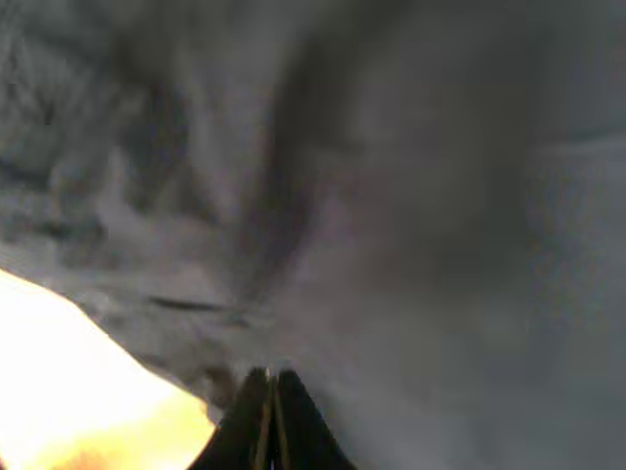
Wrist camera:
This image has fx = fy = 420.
How far does the surface at <451, 376> lie from the point of view of this shot? Reply in plain English. Roughly 16.4 centimetres from the viewpoint.
How far does the surface at <560, 316> lie from the point of view of this shot? Reply in plain English. Roughly 14.7 centimetres from the viewpoint.
How far does the surface at <436, 105> lie from the point of view of this shot? Reply in plain English. Roughly 16.4 centimetres from the viewpoint.
How far does the surface at <491, 176> lie from the point of view of this shot? Reply in plain English. Roughly 15.6 centimetres from the viewpoint.
